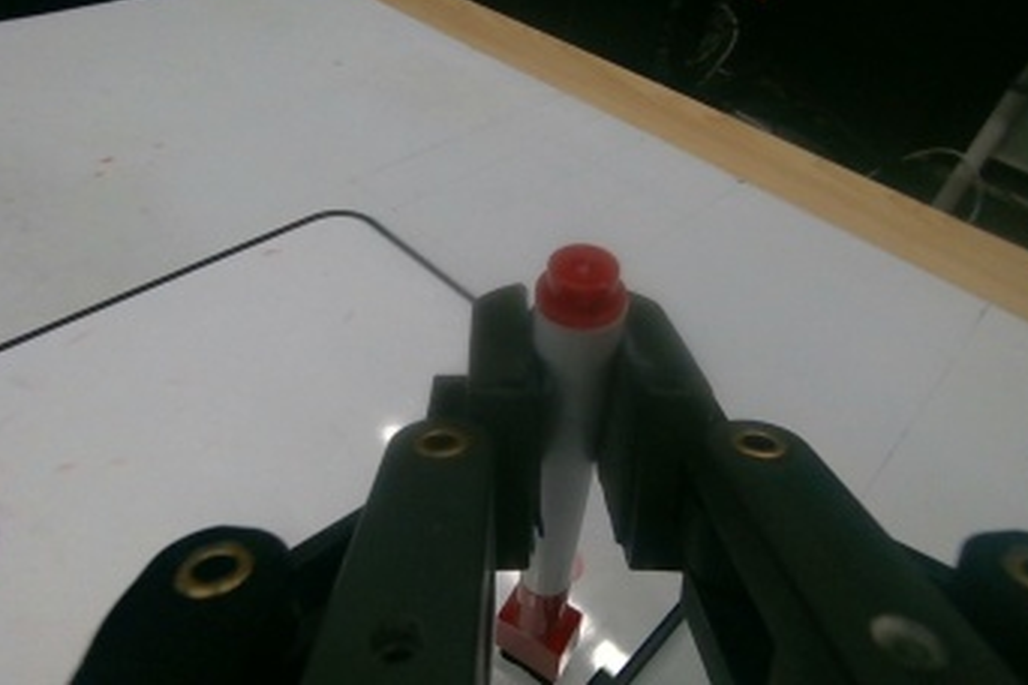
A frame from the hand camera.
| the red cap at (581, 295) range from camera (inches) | 3 |
